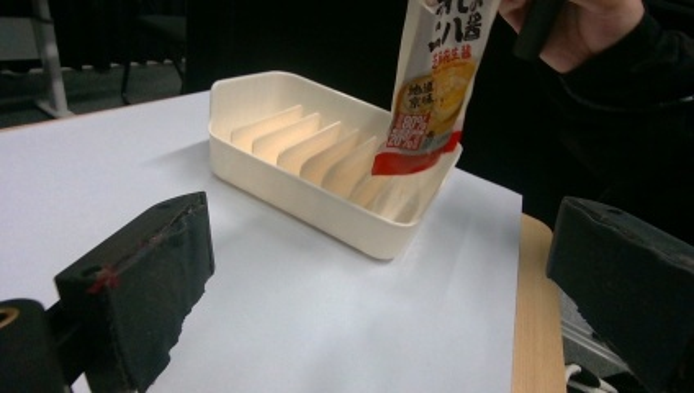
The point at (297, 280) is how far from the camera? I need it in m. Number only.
0.280
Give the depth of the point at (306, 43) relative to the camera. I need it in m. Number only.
1.084
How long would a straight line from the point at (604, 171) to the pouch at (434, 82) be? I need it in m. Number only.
0.229
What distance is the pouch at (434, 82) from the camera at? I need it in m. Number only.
0.249
